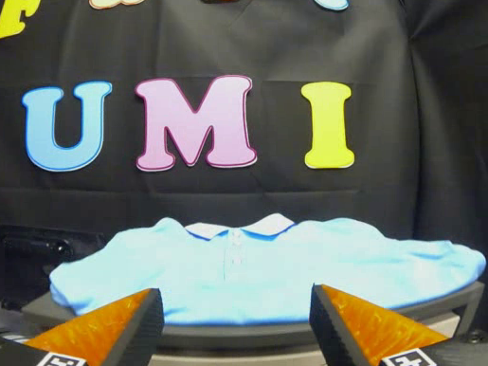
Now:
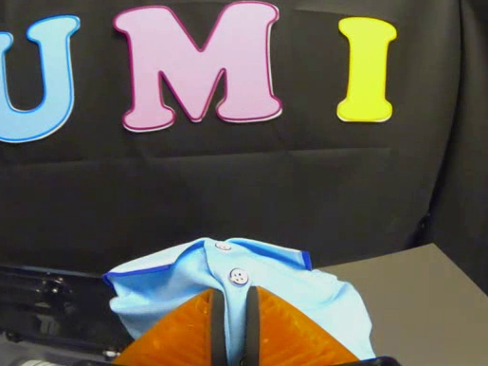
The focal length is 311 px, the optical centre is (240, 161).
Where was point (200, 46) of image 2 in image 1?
[195, 109]
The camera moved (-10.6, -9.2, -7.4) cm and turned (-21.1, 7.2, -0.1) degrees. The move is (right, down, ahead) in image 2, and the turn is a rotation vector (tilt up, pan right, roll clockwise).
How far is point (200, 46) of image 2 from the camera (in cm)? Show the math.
In image 1: (195, 109)
Lens distortion: too large to triangulate
Estimated depth ≈ 63.5 cm
